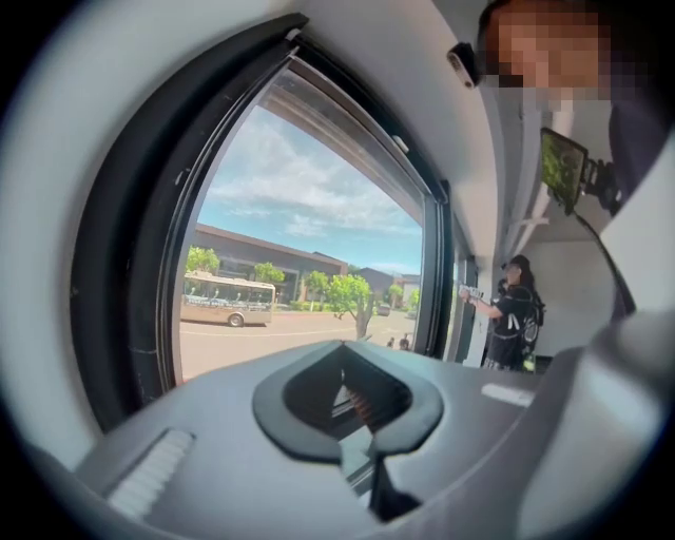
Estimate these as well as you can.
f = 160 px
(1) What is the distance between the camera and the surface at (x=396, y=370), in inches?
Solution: The distance between the lens and the surface at (x=396, y=370) is 2.6 inches.
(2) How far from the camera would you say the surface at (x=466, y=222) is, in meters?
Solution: The camera is separated from the surface at (x=466, y=222) by 0.961 meters.
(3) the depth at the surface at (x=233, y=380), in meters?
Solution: The surface at (x=233, y=380) lies at roughly 0.054 meters from the camera.
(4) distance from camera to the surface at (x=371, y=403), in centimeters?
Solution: The depth of the surface at (x=371, y=403) is 7.7 centimeters.
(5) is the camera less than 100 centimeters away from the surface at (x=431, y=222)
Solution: Yes.
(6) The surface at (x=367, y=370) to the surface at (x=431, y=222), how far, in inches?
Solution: The distance from the surface at (x=367, y=370) to the surface at (x=431, y=222) is 28.5 inches.
